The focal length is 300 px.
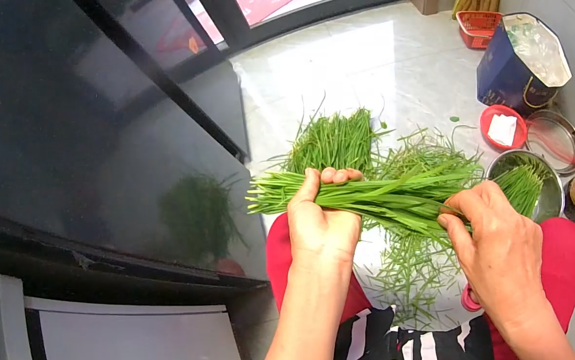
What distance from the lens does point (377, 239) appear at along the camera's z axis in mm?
854

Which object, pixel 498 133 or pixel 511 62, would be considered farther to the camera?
pixel 498 133

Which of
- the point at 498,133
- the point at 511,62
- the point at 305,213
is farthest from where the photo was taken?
the point at 498,133

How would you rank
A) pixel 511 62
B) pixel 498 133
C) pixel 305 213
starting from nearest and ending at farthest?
pixel 305 213 → pixel 511 62 → pixel 498 133

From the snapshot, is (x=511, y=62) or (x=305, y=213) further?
(x=511, y=62)

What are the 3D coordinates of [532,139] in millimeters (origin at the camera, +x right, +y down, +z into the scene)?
(839, -177, 785)

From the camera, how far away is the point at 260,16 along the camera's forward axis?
4.856 feet

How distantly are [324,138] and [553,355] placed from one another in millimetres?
902

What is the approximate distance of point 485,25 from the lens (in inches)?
39.67

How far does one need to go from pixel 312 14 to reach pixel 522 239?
4.508 feet

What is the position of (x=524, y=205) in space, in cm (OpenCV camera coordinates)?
(68.4, 5.6, 67.3)

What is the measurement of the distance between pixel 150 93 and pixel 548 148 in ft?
5.438

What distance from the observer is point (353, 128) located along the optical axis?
0.981 meters

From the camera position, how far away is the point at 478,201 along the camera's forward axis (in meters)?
0.216

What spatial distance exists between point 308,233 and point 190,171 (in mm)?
920

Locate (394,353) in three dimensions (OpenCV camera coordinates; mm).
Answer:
(153, 262, 376)

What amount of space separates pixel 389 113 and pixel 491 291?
2.983 feet

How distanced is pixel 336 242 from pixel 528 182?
803mm

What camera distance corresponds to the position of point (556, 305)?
0.935ft

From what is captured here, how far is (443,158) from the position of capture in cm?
87.5

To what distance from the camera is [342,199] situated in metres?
0.311

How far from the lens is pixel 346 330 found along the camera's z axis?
411 millimetres
